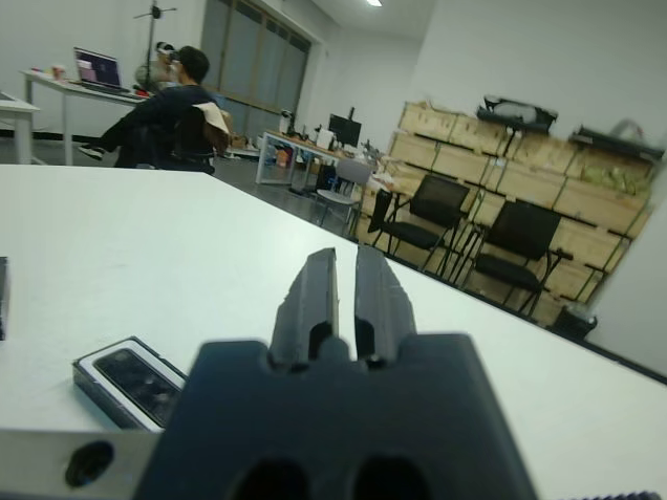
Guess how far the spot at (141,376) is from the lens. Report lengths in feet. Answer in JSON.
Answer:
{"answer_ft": 0.8}
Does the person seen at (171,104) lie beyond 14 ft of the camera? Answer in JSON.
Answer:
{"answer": false}
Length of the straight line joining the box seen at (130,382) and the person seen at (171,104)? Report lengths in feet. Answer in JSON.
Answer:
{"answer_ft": 7.7}
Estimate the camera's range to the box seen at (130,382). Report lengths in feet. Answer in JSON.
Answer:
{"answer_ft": 0.8}
